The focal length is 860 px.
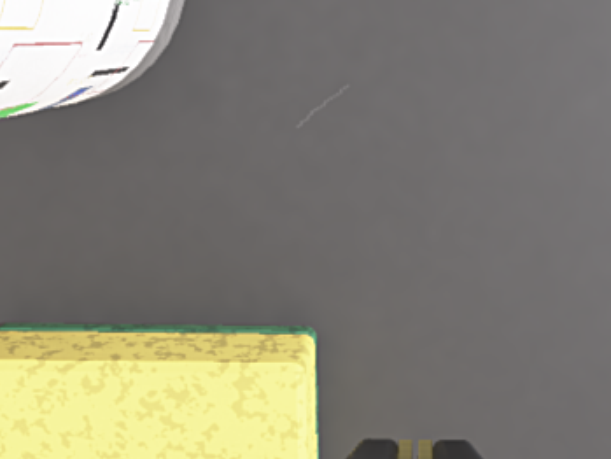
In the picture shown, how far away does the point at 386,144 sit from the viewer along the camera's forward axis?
0.231 m

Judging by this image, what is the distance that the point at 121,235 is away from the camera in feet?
0.803

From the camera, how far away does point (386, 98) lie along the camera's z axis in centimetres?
22.8

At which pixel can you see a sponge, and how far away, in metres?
[137, 440], 0.223 metres

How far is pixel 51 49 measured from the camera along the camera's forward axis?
0.159 meters

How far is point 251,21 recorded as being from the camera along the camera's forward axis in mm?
228

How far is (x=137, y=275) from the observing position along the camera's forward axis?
0.247 meters

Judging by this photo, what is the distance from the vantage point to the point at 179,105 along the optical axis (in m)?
0.235

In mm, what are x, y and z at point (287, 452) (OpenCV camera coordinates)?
(-4, 57, 219)

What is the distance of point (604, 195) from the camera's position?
0.227 metres
